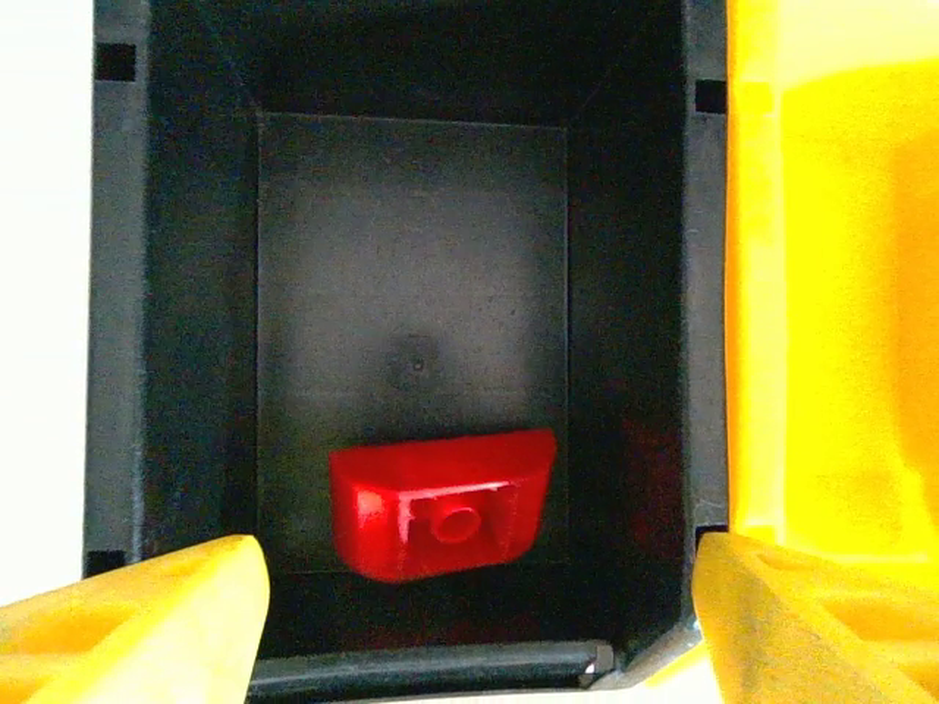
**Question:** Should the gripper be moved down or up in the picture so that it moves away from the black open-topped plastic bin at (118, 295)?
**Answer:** down

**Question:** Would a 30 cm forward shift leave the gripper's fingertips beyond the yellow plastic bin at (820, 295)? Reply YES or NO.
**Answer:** YES

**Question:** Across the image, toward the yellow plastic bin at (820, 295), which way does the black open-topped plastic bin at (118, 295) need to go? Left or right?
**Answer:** right

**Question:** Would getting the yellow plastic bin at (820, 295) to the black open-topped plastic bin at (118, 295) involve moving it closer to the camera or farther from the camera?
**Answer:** closer

